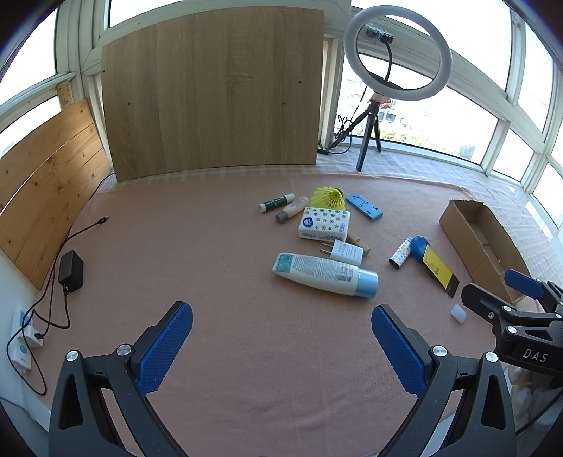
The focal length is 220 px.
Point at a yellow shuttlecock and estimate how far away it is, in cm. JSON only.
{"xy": [329, 199], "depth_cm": 35.9}
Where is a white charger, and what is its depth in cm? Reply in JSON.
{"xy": [347, 252], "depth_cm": 30.5}
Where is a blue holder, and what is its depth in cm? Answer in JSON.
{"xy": [364, 206], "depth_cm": 40.5}
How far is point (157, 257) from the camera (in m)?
0.31
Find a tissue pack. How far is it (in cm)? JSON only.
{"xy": [324, 223], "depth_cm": 32.8}
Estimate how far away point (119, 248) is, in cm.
31.6
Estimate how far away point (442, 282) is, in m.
0.29
